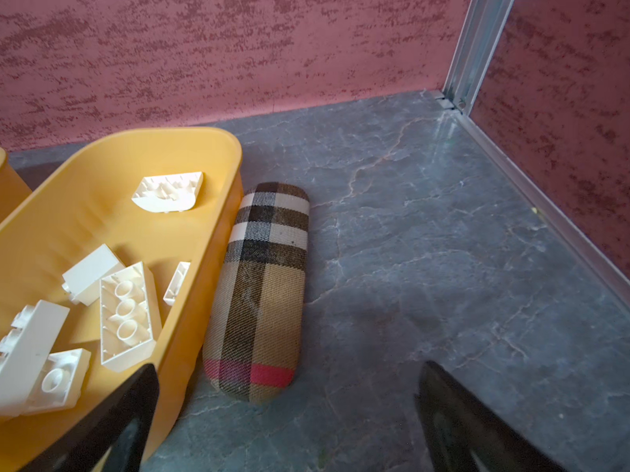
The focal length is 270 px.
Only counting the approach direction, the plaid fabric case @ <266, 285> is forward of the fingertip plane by 77 mm.
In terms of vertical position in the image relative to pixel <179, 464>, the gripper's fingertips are further up.
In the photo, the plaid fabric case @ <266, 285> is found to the left of the gripper.
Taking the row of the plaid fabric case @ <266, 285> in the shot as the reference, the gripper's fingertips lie below it.
